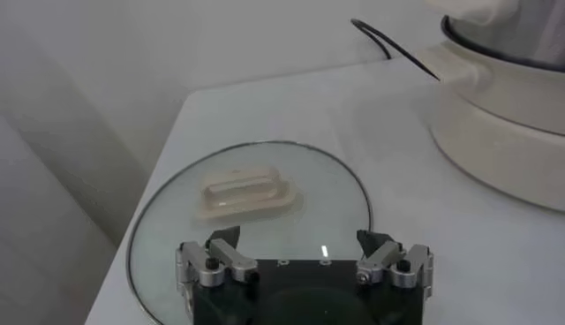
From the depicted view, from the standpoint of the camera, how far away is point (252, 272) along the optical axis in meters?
0.147

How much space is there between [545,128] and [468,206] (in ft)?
0.325

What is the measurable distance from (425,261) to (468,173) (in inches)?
9.04

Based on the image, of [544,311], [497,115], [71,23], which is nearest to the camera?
[544,311]

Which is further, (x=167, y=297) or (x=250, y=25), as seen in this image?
(x=250, y=25)

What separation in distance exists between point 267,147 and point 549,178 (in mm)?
309

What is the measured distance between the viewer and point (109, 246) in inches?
26.89

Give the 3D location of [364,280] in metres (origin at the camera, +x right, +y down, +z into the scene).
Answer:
(0.040, 0.059, 0.146)

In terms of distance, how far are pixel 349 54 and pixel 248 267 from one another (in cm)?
55.6

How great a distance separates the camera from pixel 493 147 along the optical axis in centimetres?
28.6

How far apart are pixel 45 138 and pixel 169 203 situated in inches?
19.44

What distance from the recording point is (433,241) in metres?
0.278

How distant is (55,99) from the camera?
0.593 m

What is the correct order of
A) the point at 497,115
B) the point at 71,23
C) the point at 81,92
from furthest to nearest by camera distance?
the point at 81,92 > the point at 71,23 > the point at 497,115

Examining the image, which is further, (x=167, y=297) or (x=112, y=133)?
(x=112, y=133)

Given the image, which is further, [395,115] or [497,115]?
[395,115]

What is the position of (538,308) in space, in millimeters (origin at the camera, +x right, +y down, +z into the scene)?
(196, 111, 222)

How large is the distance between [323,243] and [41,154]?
2.361 feet

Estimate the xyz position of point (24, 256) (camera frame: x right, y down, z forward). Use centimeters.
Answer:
(-42.5, 15.2, 47.1)

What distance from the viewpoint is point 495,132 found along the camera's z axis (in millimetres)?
277

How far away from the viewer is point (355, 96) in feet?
1.670

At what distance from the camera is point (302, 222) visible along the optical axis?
310 mm

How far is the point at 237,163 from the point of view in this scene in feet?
1.308
